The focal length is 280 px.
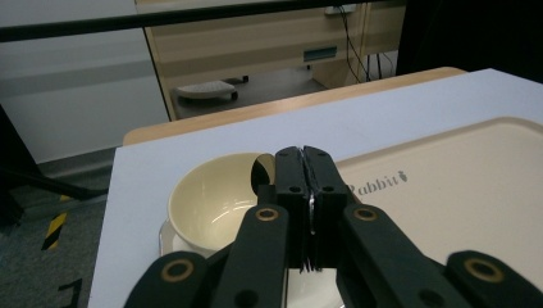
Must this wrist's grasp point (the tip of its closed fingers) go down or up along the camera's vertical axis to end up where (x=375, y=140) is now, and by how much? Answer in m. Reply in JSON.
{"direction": "up", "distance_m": 0.025}

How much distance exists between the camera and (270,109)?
0.549 meters

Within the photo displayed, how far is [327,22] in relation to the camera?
4.794ft

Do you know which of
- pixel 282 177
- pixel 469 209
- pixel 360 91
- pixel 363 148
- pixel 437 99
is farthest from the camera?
pixel 360 91

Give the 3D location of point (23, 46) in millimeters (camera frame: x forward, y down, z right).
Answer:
(1077, -415, -966)

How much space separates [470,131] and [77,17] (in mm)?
1360

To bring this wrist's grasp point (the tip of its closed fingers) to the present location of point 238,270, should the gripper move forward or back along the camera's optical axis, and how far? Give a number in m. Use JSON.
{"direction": "back", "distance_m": 0.059}

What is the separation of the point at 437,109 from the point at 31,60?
4.706 ft

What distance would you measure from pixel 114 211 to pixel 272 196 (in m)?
0.294

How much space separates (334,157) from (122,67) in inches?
47.00

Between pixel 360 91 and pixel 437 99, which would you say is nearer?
pixel 437 99

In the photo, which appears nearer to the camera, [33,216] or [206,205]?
[206,205]

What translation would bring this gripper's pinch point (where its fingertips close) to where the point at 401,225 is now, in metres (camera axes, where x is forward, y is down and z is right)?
(0.166, 0.066, 0.121)

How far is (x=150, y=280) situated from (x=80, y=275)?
1.144 metres

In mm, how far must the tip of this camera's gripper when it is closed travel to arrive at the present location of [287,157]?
11

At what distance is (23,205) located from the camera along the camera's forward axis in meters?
1.210

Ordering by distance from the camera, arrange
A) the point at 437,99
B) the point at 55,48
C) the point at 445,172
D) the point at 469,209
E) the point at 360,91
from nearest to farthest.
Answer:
the point at 469,209 < the point at 445,172 < the point at 437,99 < the point at 360,91 < the point at 55,48

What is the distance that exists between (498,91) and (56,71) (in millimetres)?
1493

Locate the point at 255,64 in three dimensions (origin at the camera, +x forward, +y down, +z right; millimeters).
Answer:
(1467, -467, -80)

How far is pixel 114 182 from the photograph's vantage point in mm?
354

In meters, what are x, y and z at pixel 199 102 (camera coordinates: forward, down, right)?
(1.921, -0.354, -0.496)

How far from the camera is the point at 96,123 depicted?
1.313m

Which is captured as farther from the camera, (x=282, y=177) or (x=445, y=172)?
(x=445, y=172)

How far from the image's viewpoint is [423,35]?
135.0 centimetres

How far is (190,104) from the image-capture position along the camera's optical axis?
189.1cm

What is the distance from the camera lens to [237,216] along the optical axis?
0.286m

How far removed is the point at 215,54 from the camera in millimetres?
1370
